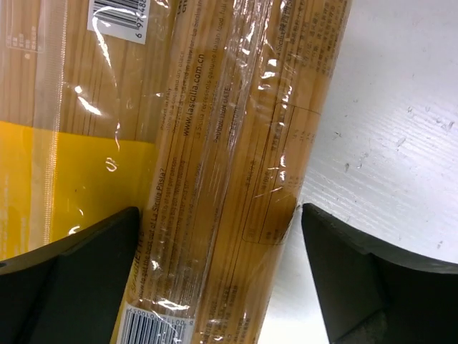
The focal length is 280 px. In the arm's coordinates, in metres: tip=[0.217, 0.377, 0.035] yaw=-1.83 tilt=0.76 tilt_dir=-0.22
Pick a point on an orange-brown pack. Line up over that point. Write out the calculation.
Orange-brown pack: at (236, 158)
Going straight down, the gripper lands at: (220, 210)
Offset right in the picture ≈ 0.009 m
Offset up in the picture ≈ 0.028 m
Picture right, in the arm's axes = (cos(yaw), sin(yaw)) = (cos(-1.83), sin(-1.83)) = (-0.256, -0.967)
Picture up, in the arm's axes = (-sin(yaw), cos(yaw)) = (0.967, -0.256)
Move = offset right × picture right + offset up × picture up = 0.009 × (-0.256, -0.967) + 0.028 × (0.967, -0.256) = (0.025, -0.016) m
Target = tip + move = (0.217, 0.377) + (0.025, -0.016) = (0.242, 0.361) m
Length of the move = √(0.025² + (-0.016)²) = 0.030 m
Already lined up (within 0.02 m)? 0.030 ≥ 0.02, so no
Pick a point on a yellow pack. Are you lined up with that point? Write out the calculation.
Yellow pack: at (64, 165)
Going straight down, the gripper lands at: (220, 210)
Offset right in the picture ≈ -0.070 m
Offset up in the picture ≈ 0.026 m
Picture right, in the arm's axes = (cos(yaw), sin(yaw)) = (cos(-1.83), sin(-1.83)) = (-0.256, -0.967)
Picture up, in the arm's axes = (-sin(yaw), cos(yaw)) = (0.967, -0.256)
Move = offset right × picture right + offset up × picture up = -0.070 × (-0.256, -0.967) + 0.026 × (0.967, -0.256) = (0.043, 0.061) m
Target = tip + move = (0.217, 0.377) + (0.043, 0.061) = (0.260, 0.438) m
Length of the move = √(0.043² + 0.061²) = 0.075 m
Lined up (within 0.02 m)? 0.075 ≥ 0.02, so no
